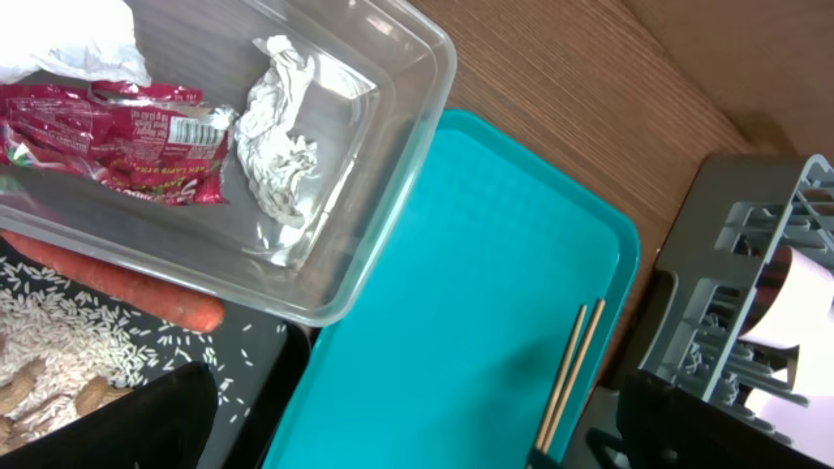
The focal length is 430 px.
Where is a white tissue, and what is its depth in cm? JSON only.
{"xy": [276, 155], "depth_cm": 28.3}
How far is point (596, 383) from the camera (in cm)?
48.2
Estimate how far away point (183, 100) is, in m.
0.26
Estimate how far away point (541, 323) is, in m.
0.43
